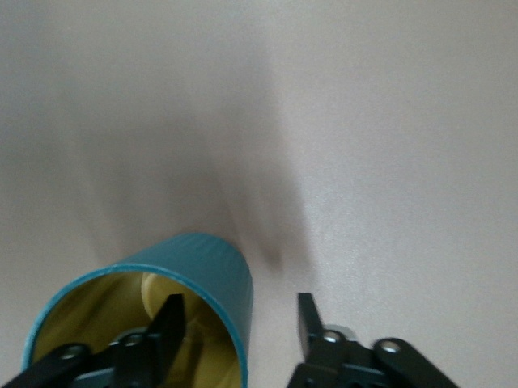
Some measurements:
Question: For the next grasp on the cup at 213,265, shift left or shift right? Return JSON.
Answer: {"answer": "left"}

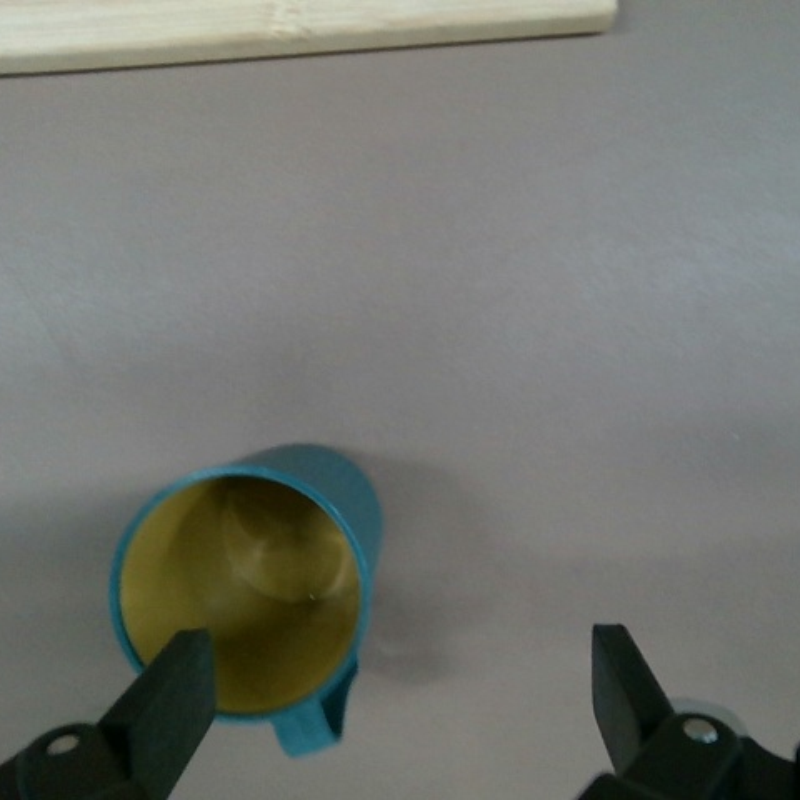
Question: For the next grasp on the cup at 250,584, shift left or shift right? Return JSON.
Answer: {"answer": "left"}

